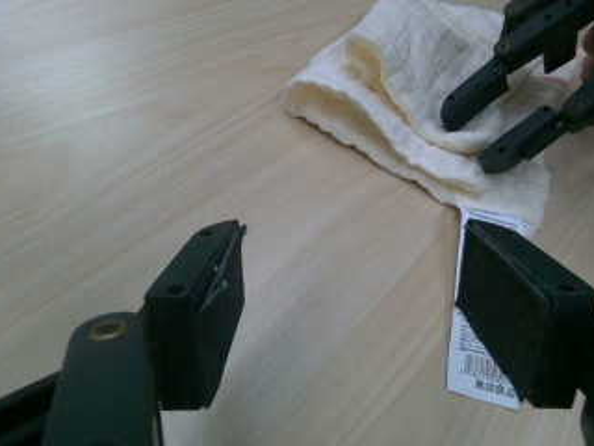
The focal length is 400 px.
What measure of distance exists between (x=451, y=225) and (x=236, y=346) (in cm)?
11.9

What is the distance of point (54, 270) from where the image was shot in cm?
15.3

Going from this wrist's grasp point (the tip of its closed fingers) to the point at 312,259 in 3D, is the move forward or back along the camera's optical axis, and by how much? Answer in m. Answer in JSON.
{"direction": "forward", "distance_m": 0.060}

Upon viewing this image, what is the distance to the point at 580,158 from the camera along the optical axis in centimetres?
24.5

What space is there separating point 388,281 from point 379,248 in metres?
0.017

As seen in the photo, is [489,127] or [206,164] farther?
[489,127]

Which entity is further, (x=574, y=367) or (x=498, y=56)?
(x=498, y=56)

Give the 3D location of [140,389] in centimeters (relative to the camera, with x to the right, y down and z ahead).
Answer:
(-2.1, 2.2, 5.3)

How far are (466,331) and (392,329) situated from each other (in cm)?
3.3

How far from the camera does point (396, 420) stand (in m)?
0.140

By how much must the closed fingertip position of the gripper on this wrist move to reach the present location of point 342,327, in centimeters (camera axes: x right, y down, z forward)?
(0.3, 3.4, 4.4)

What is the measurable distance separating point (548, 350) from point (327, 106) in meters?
0.175

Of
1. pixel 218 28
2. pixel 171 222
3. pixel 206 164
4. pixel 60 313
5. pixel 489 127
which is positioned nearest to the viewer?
pixel 60 313

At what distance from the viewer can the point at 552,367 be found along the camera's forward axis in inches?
2.70

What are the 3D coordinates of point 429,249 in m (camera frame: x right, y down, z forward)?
(0.062, 0.013, 0.186)

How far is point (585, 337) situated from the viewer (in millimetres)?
66

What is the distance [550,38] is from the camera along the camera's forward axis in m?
0.203

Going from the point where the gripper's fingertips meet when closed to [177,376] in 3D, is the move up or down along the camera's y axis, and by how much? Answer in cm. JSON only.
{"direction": "down", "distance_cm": 1.9}

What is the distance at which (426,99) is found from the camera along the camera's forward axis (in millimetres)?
231

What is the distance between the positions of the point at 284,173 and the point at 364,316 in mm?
80

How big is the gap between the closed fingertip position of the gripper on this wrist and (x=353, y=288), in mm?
59

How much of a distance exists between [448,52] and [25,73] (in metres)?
0.237

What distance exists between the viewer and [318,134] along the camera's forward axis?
0.219 meters

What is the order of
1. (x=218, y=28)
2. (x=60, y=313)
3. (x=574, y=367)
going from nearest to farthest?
(x=574, y=367) → (x=60, y=313) → (x=218, y=28)

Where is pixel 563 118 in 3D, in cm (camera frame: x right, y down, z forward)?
(12.8, -5.1, 18.7)

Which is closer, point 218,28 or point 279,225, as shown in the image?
point 279,225

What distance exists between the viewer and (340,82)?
8.51 inches
